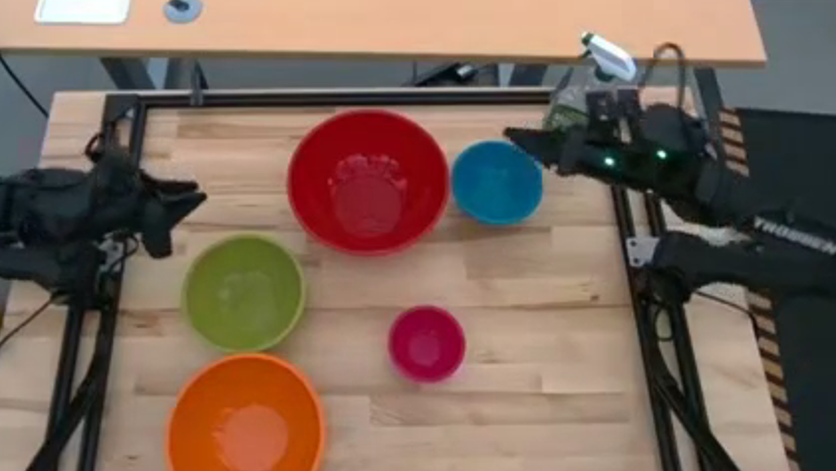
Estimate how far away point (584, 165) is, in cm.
80.1
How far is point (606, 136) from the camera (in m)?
0.79
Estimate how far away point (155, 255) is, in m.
0.76
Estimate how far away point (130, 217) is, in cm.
78.5
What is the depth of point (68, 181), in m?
0.69
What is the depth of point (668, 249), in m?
0.92
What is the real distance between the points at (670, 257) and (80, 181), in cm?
79.0
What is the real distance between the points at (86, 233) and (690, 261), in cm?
80.4
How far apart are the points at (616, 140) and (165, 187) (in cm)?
58.6
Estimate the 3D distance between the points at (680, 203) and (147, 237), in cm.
63.3
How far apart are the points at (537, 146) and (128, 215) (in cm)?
52.2
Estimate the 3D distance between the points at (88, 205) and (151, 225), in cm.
9.1
